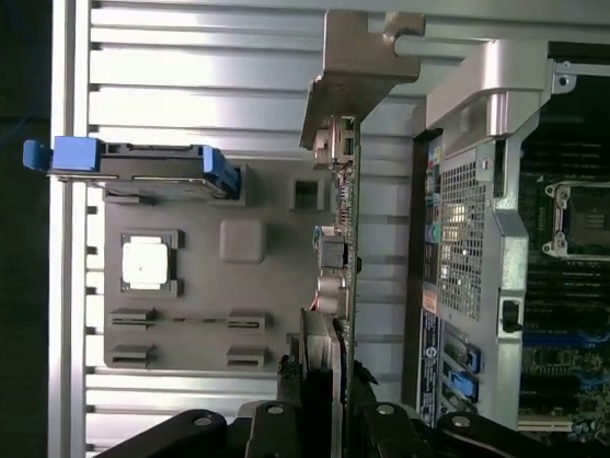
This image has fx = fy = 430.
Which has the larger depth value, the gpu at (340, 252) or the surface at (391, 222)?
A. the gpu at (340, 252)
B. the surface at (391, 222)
B. the surface at (391, 222)
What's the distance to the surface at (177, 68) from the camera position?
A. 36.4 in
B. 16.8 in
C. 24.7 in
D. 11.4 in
B. 16.8 in
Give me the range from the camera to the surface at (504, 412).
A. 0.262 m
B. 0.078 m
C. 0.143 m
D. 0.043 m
A. 0.262 m
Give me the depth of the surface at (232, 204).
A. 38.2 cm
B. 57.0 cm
A. 38.2 cm
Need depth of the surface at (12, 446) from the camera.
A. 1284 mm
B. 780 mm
A. 1284 mm
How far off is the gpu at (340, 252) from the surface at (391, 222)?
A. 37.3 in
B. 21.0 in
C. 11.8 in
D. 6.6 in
C. 11.8 in
